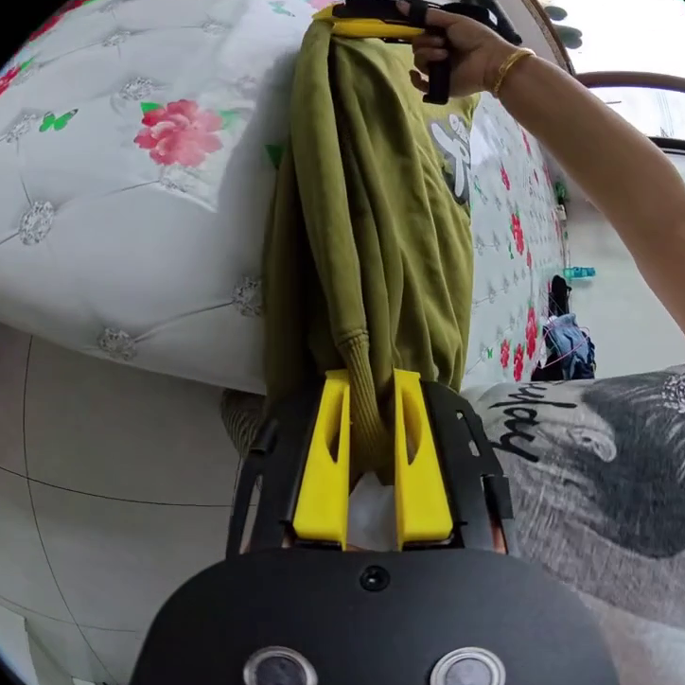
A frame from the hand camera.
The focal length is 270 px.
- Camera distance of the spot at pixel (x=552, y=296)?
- About 1.098 meters.
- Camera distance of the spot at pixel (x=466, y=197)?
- About 0.388 meters.
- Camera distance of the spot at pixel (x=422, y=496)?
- About 0.064 meters.
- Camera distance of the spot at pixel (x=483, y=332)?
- About 0.519 meters.
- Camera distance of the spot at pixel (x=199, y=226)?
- About 0.190 meters.
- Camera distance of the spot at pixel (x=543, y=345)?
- About 0.968 meters.
